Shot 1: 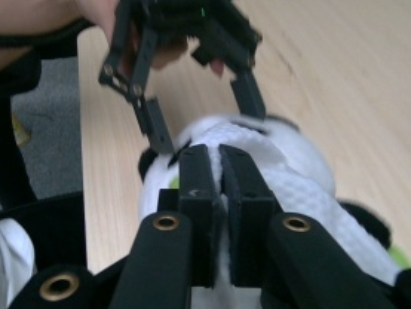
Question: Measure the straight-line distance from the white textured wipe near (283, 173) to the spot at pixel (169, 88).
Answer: 29.1 cm.

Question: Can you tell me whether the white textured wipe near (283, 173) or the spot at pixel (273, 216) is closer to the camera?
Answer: The spot at pixel (273, 216).

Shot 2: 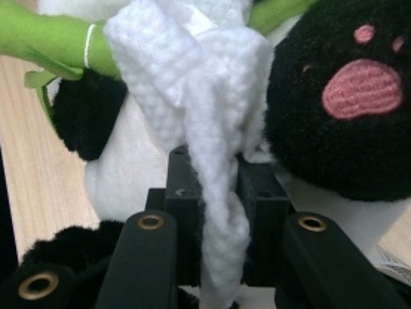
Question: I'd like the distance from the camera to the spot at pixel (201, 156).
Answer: 8.4 cm.

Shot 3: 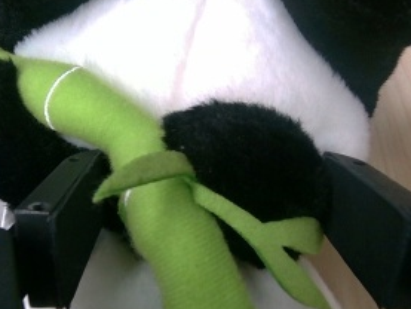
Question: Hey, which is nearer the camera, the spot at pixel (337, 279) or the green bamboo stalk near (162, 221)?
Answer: The green bamboo stalk near (162, 221).

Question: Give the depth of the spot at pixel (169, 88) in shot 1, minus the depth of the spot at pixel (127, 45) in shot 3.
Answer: 29.5 cm.

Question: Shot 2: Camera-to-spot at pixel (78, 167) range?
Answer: 19.9 cm.

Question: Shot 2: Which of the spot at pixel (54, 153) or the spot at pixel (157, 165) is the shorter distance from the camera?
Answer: The spot at pixel (157, 165).

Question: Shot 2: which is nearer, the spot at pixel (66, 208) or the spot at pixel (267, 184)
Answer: The spot at pixel (267, 184).

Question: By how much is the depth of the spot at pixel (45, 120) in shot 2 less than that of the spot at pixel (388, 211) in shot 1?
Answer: 7.5 cm.

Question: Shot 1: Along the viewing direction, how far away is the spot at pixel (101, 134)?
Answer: 35.0 cm.

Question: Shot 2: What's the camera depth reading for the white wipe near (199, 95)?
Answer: 8.3 cm.

